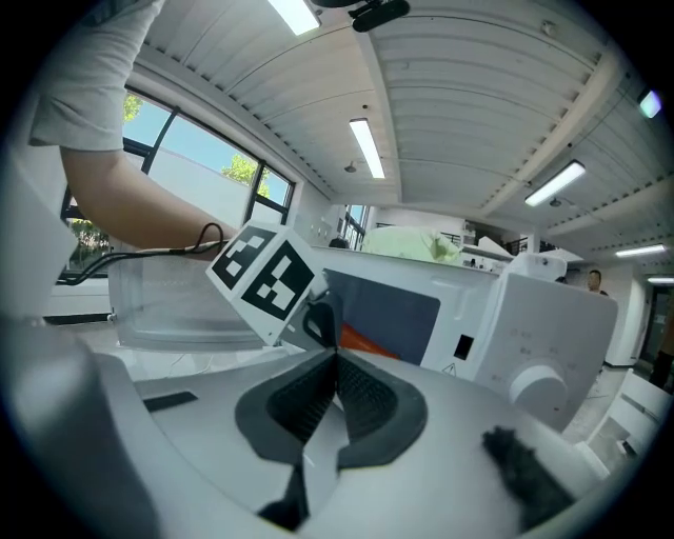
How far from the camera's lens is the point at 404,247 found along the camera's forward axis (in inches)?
9.92

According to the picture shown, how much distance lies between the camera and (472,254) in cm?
258.2

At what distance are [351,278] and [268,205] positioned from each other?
3088 mm

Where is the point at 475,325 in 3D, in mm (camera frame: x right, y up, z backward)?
(115, -47, -105)

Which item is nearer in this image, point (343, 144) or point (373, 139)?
point (373, 139)

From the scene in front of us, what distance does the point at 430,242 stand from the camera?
0.22m

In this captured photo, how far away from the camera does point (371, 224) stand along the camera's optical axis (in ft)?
13.14

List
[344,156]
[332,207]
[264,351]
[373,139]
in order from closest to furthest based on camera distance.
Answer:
[264,351], [373,139], [344,156], [332,207]

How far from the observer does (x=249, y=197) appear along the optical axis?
94.50 inches

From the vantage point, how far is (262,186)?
2.56m

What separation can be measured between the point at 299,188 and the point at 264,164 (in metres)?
0.82

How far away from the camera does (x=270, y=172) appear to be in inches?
101.81

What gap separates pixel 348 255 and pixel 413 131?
2.27 m

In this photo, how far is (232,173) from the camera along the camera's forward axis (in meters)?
2.06

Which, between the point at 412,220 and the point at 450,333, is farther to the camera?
the point at 412,220

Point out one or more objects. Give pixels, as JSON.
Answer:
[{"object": "carrot", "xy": [363, 339]}]

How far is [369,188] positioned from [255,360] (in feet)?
11.86

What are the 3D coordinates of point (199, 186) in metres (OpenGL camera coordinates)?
(-2.026, 1.211, -1.738)
